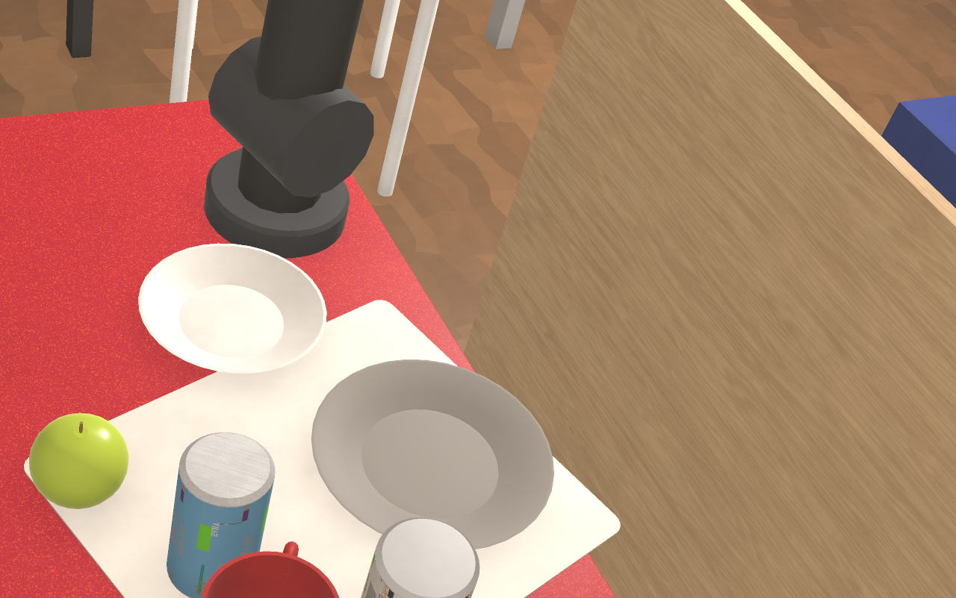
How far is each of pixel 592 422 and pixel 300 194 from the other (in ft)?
2.07

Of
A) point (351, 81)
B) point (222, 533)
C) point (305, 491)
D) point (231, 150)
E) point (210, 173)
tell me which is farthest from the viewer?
point (351, 81)

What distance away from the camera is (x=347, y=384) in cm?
113.9

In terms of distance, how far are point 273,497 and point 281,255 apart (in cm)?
28.7

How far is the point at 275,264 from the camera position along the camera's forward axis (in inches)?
48.41

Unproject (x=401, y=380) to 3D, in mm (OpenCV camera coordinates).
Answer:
(-67, 72, 1165)

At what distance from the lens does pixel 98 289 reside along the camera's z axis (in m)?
1.18

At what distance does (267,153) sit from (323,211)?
0.357ft

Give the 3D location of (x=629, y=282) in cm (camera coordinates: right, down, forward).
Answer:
(18.2, -1.9, 158.9)

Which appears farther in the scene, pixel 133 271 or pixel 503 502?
pixel 133 271

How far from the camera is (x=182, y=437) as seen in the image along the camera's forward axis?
3.545 ft

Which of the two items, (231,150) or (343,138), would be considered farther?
(231,150)

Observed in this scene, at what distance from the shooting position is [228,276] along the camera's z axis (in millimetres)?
1220

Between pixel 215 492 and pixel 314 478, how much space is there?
7.52 inches

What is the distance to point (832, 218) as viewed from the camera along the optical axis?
1277mm

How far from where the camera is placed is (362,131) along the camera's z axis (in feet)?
4.03

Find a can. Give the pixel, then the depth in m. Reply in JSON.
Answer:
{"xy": [217, 507], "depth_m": 0.895}

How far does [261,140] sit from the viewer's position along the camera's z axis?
119.1cm
